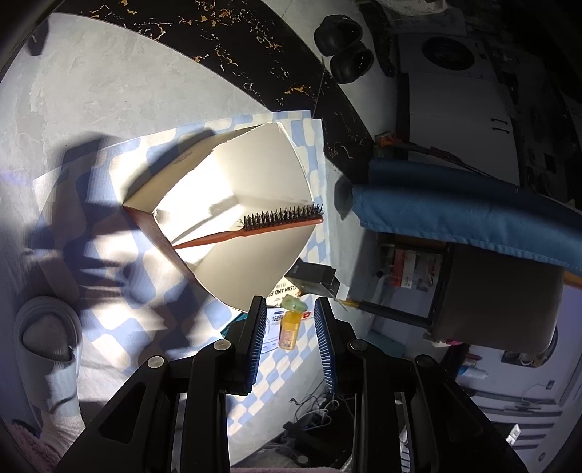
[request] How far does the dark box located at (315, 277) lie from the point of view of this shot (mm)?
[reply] The dark box located at (315, 277) lies at roughly 427 millimeters from the camera.
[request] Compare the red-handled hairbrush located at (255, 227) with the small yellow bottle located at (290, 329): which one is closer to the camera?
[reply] Checking the red-handled hairbrush located at (255, 227) against the small yellow bottle located at (290, 329), the one with less depth is the red-handled hairbrush.
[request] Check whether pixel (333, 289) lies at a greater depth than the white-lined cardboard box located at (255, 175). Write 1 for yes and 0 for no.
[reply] 1
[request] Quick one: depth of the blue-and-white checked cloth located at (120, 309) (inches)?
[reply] From the viewpoint of this photo, the blue-and-white checked cloth located at (120, 309) is 8.5 inches away.
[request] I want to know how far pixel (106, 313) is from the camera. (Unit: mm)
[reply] The distance between the lens and pixel (106, 313) is 198 millimeters.
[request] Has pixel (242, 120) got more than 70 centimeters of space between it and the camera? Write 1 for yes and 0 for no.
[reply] 0
